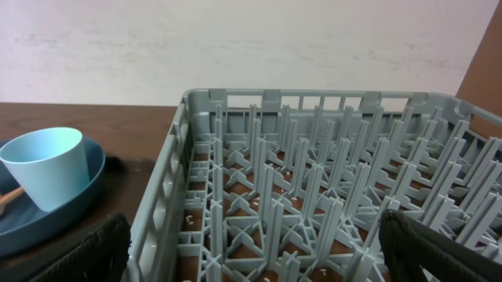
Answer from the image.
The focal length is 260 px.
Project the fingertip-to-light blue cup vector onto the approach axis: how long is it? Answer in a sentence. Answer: For the fingertips to be even with the light blue cup, the arm must advance 160 millimetres.
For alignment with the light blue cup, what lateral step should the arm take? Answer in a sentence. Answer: The sideways correction needed to align the end effector with the light blue cup is 206 millimetres to the left.
